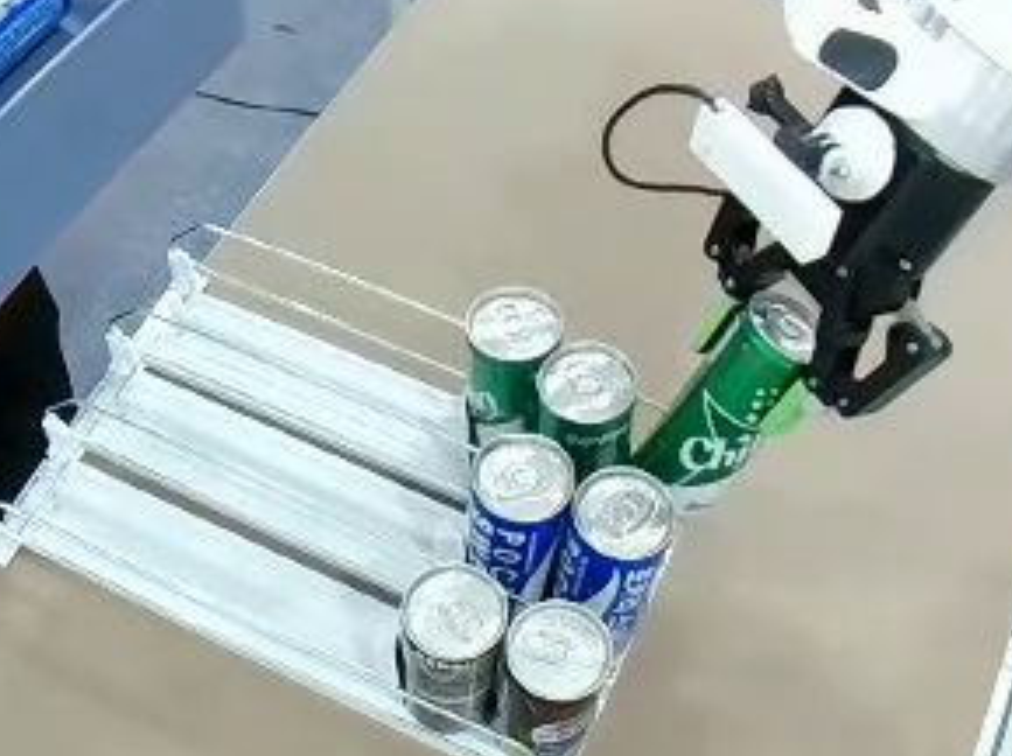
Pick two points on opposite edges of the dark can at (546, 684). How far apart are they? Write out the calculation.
Actual size ≈ 4.8 cm
Edge pixels: (502, 684), (604, 684)
Size in the image = 604 - 502 = 102 px
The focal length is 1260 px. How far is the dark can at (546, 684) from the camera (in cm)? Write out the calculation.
Depth = focal length × actual size / size in the image = 1260 × 4.8 / 102 = 59.3 cm
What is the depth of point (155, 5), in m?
0.544
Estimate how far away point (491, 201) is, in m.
0.874
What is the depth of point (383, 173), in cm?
89.0
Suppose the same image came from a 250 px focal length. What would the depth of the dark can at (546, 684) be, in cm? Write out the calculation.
Depth = focal length × actual size / size in the image = 250 × 4.8 / 102 = 11.8 cm
